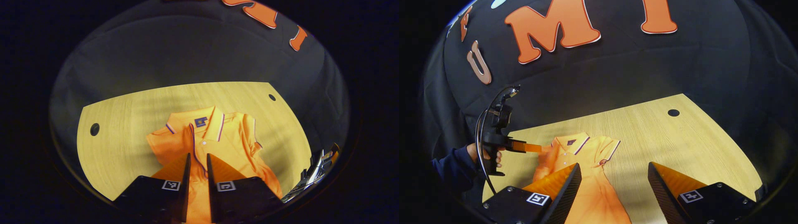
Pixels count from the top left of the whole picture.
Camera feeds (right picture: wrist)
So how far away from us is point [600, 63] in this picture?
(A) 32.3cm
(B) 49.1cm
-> B
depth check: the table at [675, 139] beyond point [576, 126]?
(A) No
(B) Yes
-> A
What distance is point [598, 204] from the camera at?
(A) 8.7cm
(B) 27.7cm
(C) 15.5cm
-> B
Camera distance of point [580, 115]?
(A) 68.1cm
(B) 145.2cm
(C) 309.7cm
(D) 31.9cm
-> A
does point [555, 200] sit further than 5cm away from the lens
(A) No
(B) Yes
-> B
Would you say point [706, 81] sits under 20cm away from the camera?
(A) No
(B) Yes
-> A
